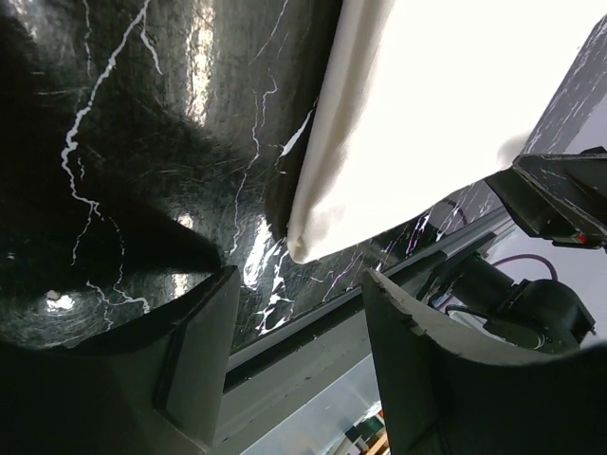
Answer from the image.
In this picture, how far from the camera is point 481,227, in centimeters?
48.6 centimeters

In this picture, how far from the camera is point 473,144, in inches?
9.0 inches

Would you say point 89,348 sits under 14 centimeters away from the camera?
Yes

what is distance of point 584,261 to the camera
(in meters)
0.669 meters

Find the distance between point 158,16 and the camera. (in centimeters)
8.1 centimeters

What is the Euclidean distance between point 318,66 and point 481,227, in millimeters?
433 millimeters

